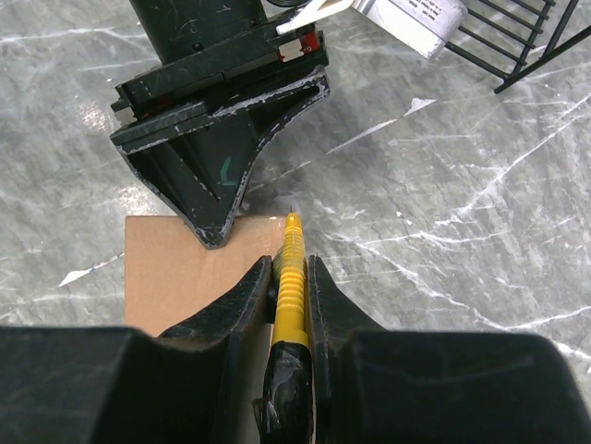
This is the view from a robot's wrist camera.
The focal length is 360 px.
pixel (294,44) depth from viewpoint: 5.8 in
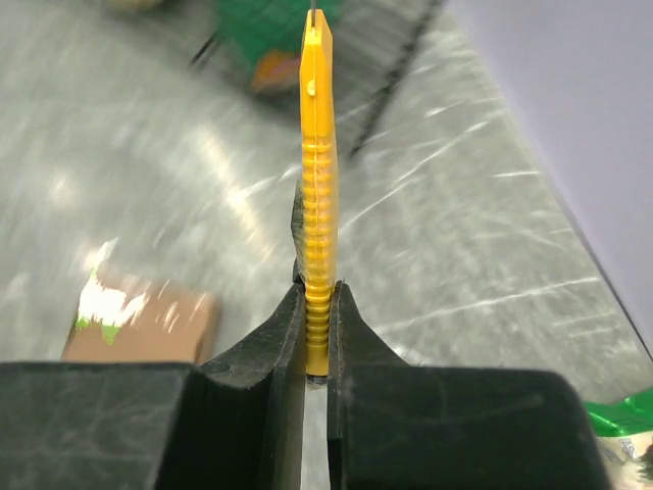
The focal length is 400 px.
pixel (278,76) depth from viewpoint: 16.3 in
